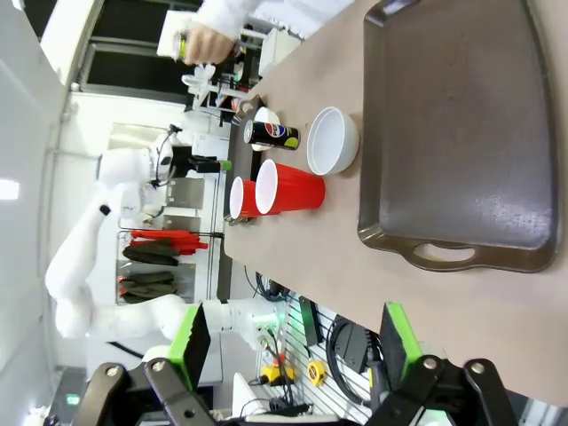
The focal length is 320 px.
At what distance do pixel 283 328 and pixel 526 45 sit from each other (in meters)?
0.97

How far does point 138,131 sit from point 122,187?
380.9 centimetres

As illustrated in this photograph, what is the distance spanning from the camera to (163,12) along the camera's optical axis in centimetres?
384.7

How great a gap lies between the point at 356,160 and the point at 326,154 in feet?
0.23

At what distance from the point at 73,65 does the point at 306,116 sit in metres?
4.27

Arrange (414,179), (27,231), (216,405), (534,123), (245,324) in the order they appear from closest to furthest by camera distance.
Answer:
1. (534,123)
2. (414,179)
3. (245,324)
4. (27,231)
5. (216,405)

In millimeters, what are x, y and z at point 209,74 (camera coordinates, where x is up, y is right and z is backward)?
(1366, -740, -2770)

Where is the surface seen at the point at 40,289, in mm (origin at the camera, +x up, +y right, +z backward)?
(-850, -3021, -3041)

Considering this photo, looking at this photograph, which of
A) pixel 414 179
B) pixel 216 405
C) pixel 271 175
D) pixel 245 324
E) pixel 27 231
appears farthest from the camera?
pixel 216 405

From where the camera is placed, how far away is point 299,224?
672mm

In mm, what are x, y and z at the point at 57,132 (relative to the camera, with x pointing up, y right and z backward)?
(1126, -2981, -3301)

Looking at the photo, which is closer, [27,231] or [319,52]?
[319,52]

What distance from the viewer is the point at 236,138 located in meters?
1.16

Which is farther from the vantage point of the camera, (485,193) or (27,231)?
(27,231)

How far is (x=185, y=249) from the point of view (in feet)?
13.87

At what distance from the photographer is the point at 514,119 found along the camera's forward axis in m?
0.26

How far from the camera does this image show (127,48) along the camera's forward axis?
12.181 feet

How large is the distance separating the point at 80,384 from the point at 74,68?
165.56 inches

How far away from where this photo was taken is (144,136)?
3962 millimetres

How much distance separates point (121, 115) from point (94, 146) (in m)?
0.56

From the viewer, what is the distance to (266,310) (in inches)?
40.71

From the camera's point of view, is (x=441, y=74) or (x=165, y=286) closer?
(x=441, y=74)

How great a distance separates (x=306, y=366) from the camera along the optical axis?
0.88 metres
